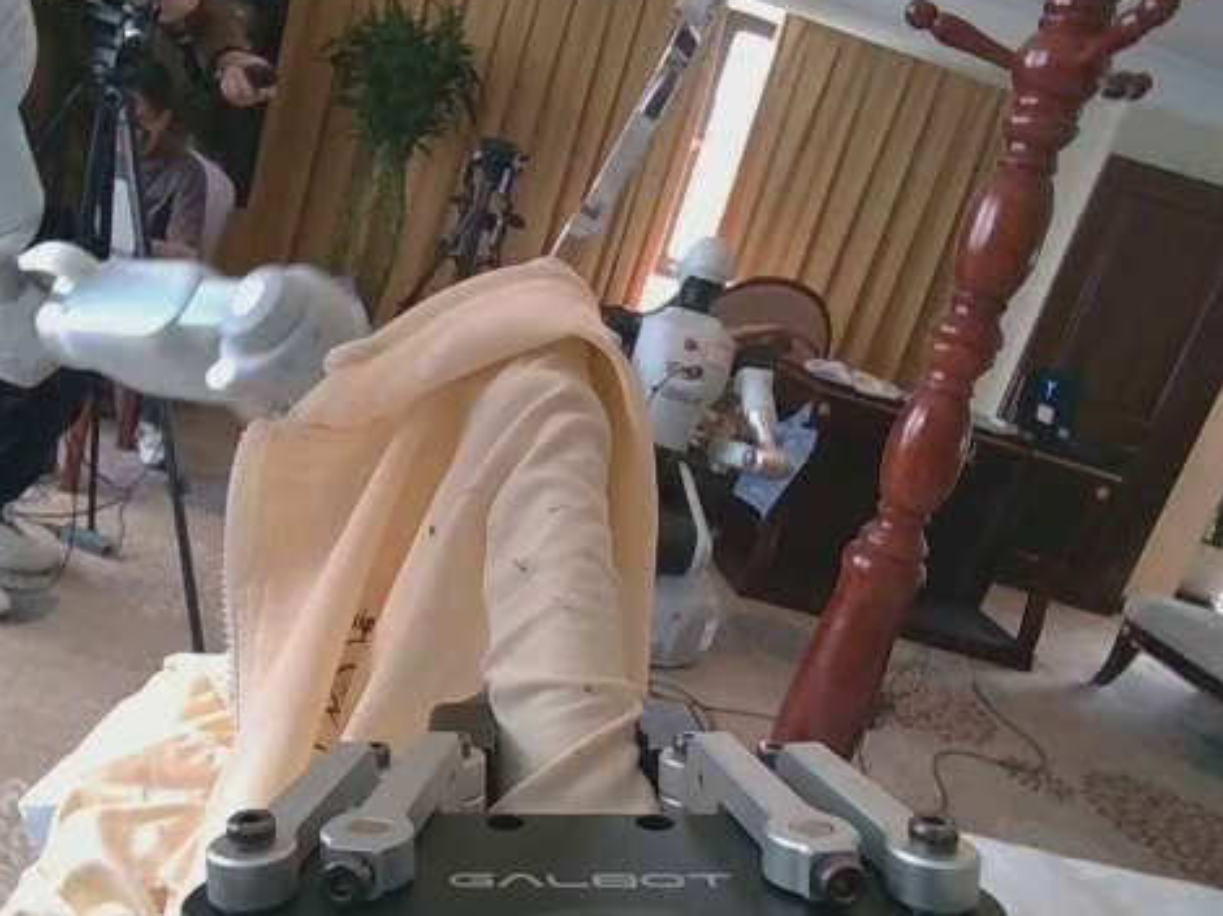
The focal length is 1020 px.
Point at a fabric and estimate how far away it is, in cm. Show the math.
Position in the image: (873, 144)
Edge pixels: (820, 295), (900, 56)
Size in the image = √((900 − 820)² + (295 − 56)²) = 252 px
Real size ≈ 119.1 cm
Depth = focal length × real size ÷ size in the image = 1020 × 119.1 ÷ 252 = 482.1 cm
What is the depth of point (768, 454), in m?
2.97
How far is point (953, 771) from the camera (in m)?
2.75
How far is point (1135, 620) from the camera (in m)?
3.75
